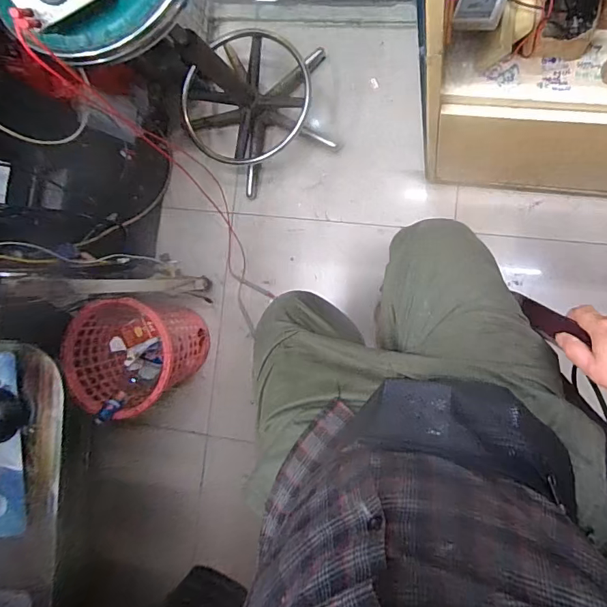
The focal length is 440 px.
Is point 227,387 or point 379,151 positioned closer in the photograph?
point 379,151

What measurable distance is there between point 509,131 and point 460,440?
0.86 m

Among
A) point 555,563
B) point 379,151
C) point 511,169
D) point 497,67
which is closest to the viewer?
point 555,563

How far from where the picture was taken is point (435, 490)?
0.39 meters

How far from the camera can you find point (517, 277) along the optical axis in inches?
42.56

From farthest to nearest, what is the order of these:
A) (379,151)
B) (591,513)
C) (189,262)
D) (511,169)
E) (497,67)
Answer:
(189,262) > (379,151) > (511,169) > (497,67) > (591,513)

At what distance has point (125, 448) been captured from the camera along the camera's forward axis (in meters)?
1.31

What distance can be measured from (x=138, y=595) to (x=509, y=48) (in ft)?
5.12

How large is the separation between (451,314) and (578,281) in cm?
77.7

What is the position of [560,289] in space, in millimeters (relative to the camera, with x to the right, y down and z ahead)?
(680, -38, 1074)

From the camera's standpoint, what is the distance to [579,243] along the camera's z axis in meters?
1.07

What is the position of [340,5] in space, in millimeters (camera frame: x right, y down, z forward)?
(115, -909, 1235)

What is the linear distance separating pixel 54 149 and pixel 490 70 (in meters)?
0.85

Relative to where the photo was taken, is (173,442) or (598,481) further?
(173,442)

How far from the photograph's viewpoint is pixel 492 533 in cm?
35.8

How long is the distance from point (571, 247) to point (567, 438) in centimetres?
78.4

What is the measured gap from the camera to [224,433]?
135.2 centimetres

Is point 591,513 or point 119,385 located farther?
point 119,385

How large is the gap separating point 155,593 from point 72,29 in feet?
4.57

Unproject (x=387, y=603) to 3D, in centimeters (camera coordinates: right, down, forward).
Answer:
(6.2, 20.3, 32.6)

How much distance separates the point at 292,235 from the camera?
48.53 inches

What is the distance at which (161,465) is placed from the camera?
4.499 ft

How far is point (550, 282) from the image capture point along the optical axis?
3.509 feet
